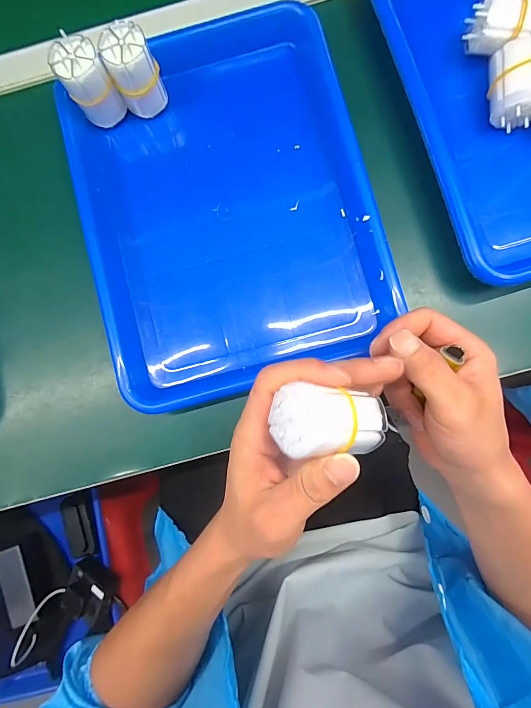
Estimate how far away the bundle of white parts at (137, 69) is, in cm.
31.3
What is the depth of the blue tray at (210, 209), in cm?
31.8
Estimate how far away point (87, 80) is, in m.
0.297
